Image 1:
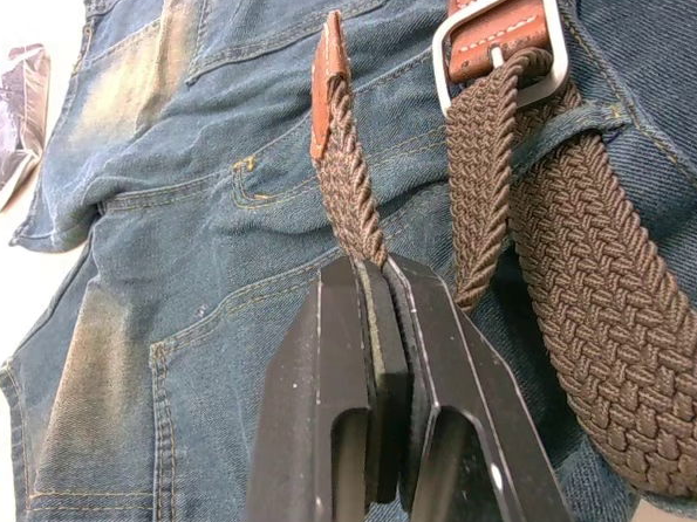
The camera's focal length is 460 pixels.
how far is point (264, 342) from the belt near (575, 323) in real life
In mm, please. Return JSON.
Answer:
{"result_mm": 148}
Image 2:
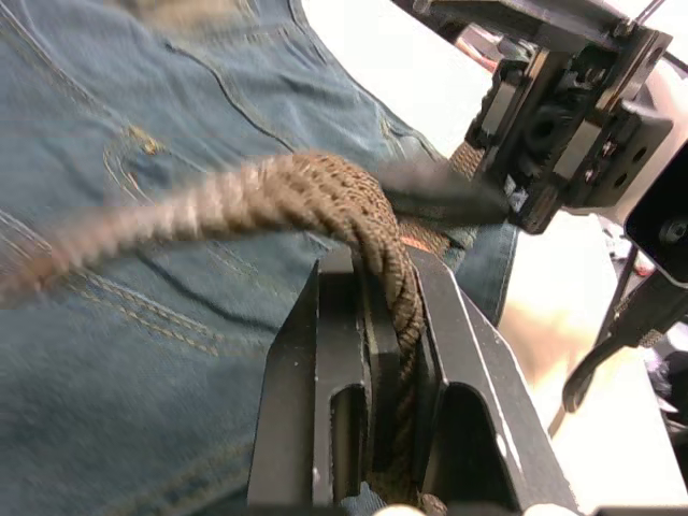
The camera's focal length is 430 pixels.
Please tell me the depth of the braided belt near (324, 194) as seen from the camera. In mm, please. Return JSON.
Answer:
{"result_mm": 69}
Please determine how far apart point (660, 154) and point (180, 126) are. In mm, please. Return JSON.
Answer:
{"result_mm": 235}
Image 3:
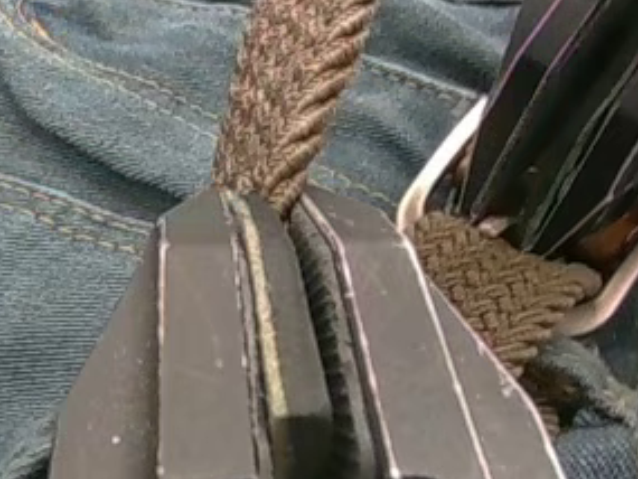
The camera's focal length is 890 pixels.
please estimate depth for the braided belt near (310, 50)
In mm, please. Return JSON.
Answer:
{"result_mm": 99}
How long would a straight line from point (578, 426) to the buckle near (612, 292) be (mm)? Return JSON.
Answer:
{"result_mm": 28}
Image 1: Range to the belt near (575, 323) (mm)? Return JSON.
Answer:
{"result_mm": 105}
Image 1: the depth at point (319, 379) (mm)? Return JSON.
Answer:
{"result_mm": 59}
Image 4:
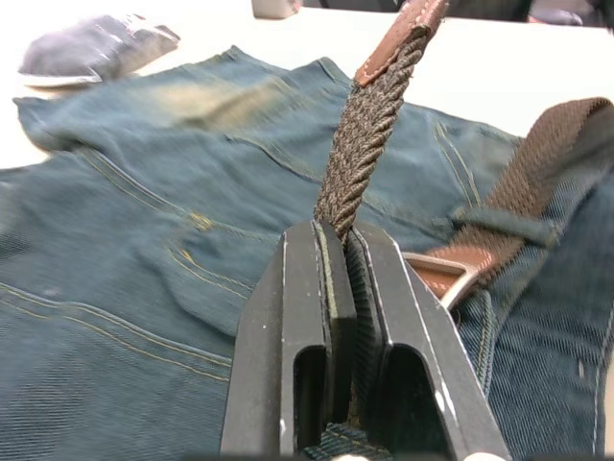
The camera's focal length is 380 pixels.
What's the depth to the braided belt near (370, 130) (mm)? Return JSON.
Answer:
{"result_mm": 90}
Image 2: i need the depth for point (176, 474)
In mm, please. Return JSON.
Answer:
{"result_mm": 138}
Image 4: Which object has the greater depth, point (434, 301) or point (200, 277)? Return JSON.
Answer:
{"result": "point (200, 277)"}
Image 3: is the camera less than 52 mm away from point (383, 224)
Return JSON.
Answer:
{"result": false}
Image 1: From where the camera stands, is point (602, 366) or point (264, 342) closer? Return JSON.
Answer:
{"result": "point (602, 366)"}
